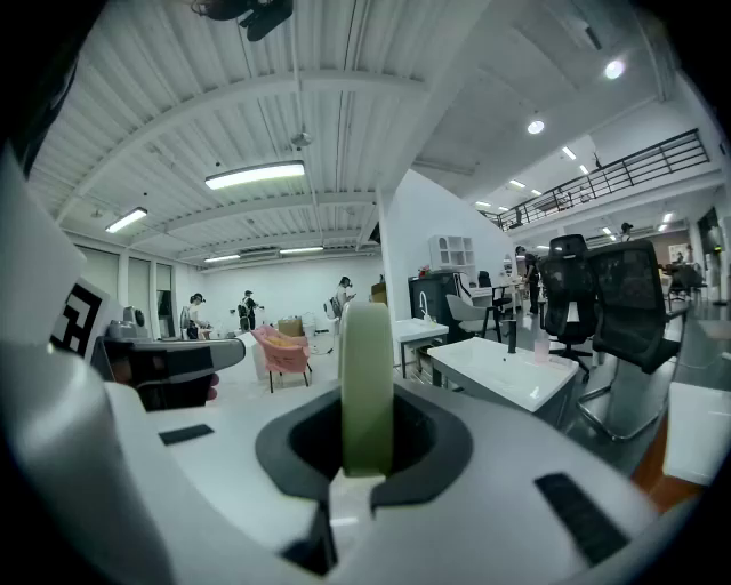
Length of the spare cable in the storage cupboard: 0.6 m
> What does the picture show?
It shows a gripper's wide-angle view of a pale green object in a large white workspace with sinks, chairs and a few people.
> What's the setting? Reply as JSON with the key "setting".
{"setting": "large indoor workspace"}
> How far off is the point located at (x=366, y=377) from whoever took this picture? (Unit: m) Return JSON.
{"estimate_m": 0.07}
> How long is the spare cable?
0.6 m
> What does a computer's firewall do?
It monitors network traffic and blocks connections that its rules don't allow.
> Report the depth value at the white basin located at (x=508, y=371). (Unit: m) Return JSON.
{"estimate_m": 0.62}
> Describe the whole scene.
A fisheye view from a gripper shows a pale green, rounded object held upright in the foreground. Behind it is a bright, white-walled workspace with sinks, black office chairs and a pink chair. Several people stand in the background, and a railed upper level is visible on the right.
